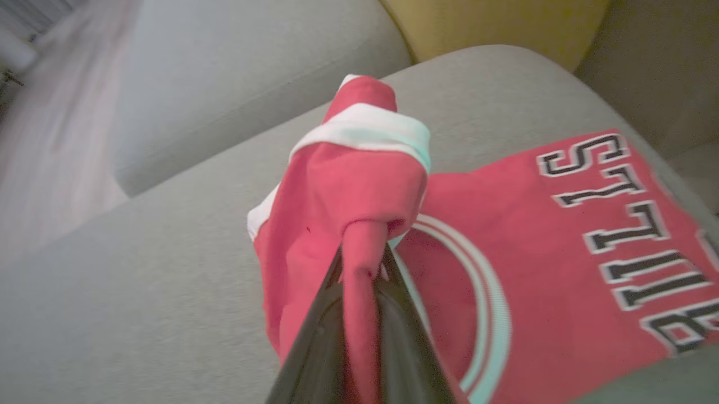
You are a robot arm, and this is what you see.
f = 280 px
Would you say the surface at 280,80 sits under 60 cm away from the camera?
Yes
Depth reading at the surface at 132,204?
33.1 cm
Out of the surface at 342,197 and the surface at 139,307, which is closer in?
The surface at 342,197
